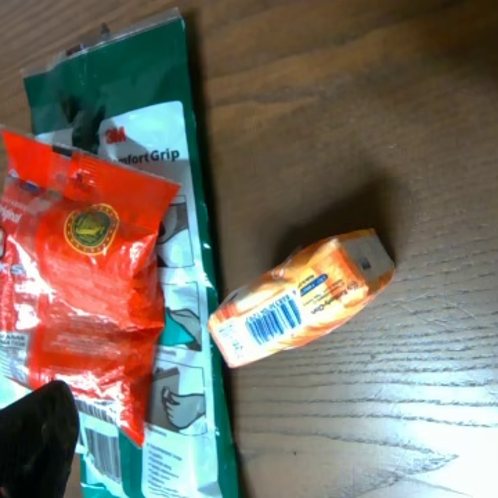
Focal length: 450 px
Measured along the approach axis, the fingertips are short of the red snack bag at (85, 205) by 14.0cm.
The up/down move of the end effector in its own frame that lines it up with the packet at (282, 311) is 2.6cm down.
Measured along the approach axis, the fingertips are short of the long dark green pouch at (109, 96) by 19.4cm.
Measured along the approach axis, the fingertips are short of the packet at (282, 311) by 8.0cm.
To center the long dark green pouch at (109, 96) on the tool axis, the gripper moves 10.5cm to the left and 4.4cm up.
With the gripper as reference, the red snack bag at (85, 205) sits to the left.
